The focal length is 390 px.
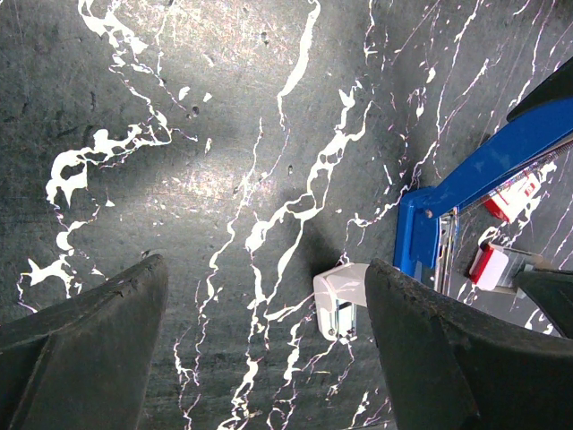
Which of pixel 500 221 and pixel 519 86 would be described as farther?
pixel 500 221

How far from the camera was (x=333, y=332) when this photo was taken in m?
0.28

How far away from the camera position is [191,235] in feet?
0.70

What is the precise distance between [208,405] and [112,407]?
192mm

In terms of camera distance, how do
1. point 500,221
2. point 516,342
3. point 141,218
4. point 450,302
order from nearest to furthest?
point 516,342 → point 450,302 → point 141,218 → point 500,221

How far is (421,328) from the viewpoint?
0.10 m

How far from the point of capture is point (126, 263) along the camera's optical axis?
202 millimetres

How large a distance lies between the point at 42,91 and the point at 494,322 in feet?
0.59

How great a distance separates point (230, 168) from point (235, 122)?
2.5 centimetres

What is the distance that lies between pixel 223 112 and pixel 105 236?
0.284 ft

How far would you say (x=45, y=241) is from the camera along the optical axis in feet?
0.59

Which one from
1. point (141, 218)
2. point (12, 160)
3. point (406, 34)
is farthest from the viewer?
point (406, 34)

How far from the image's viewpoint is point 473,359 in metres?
0.07

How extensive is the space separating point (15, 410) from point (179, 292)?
16.5 centimetres

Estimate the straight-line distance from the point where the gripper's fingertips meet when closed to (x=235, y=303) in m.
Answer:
0.10

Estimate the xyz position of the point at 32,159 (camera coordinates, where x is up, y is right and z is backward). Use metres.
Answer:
(0.025, -0.111, -0.164)

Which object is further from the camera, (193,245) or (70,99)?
(193,245)

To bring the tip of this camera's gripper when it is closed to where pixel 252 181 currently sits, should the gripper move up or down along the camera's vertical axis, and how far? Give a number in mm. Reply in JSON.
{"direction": "up", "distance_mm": 38}

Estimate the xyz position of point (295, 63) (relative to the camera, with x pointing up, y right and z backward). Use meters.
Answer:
(0.079, 0.004, -0.201)

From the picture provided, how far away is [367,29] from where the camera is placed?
0.21 metres

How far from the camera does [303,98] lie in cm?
21.1

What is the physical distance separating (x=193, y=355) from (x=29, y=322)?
17.7 centimetres

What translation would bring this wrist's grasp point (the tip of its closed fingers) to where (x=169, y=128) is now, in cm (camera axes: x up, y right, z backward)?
(6.1, -4.8, -3.7)

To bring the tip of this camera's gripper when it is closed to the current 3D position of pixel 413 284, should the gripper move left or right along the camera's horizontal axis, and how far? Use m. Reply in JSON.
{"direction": "right", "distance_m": 0.044}

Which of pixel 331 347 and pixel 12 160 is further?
pixel 331 347

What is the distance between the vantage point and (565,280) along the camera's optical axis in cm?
32.8

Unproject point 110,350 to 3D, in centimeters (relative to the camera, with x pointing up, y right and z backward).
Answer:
(-3.4, -4.5, -9.6)
